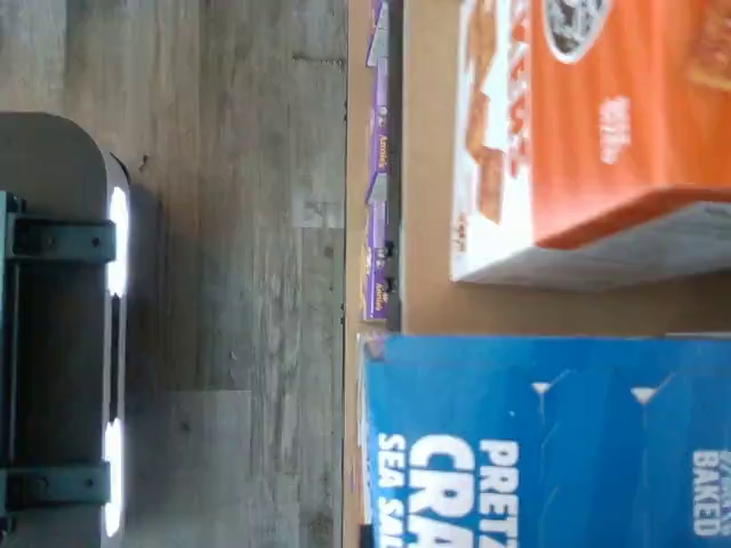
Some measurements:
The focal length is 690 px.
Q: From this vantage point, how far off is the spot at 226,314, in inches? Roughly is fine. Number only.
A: 41
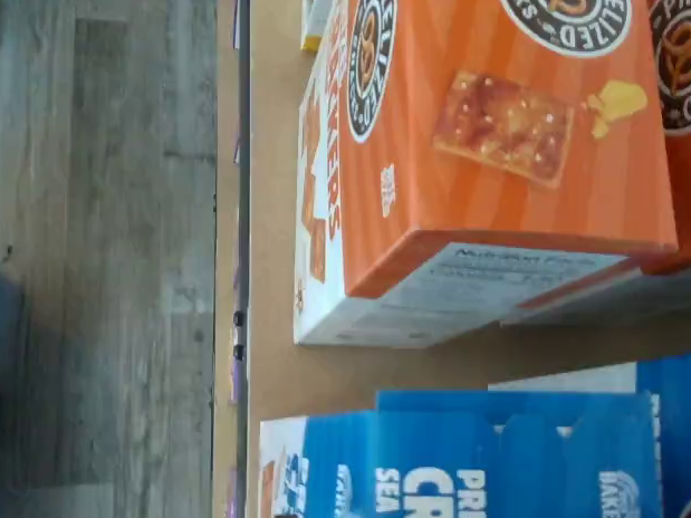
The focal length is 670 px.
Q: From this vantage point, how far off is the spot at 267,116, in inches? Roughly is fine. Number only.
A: 15
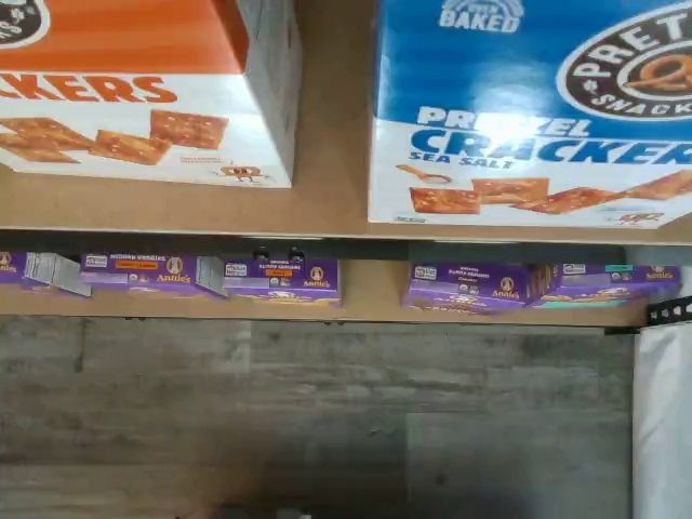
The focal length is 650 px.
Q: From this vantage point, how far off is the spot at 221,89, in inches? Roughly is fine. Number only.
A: 8
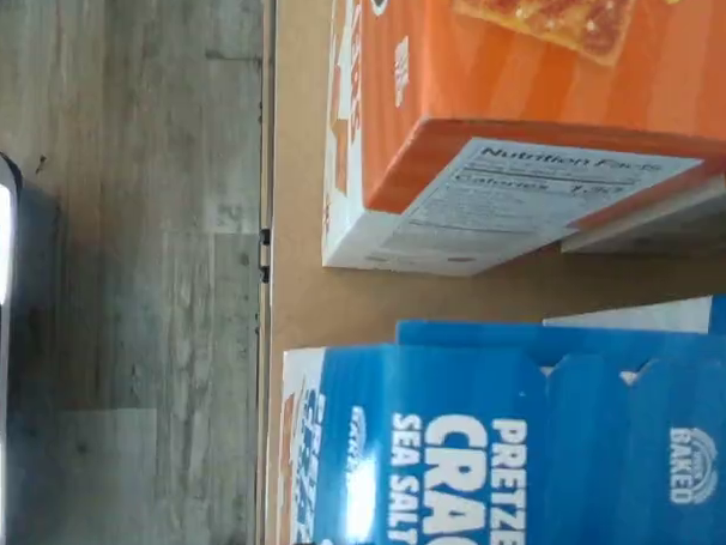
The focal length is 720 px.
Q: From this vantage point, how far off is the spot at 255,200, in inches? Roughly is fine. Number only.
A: 42
